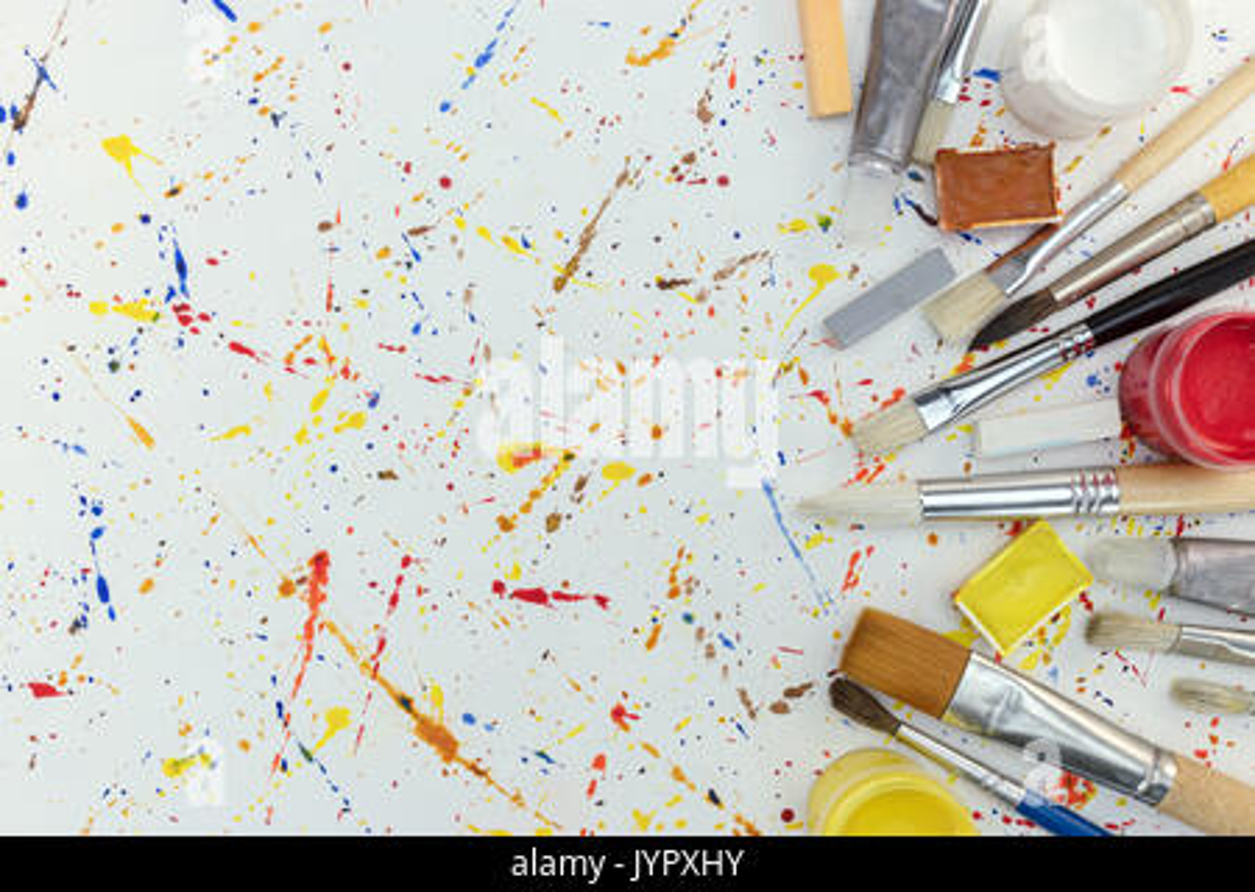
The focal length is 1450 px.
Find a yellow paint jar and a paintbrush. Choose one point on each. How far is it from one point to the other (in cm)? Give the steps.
Yellow paint jar: pixel (882, 801), depth: about 34.3 cm
Paintbrush: pixel (960, 762), depth: about 35.2 cm
Offset in the image plane: about 2.2 cm
Depth offset = 35.2 - 34.3 = 0.9 cm
Straight-line distance = sqrt(offset in the image plane^2 + depth offset^2) = sqrt(2.2^2 + 0.9^2) = 2.4 cm
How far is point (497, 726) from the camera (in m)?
0.36
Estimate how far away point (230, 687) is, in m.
0.36
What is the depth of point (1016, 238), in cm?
35.8
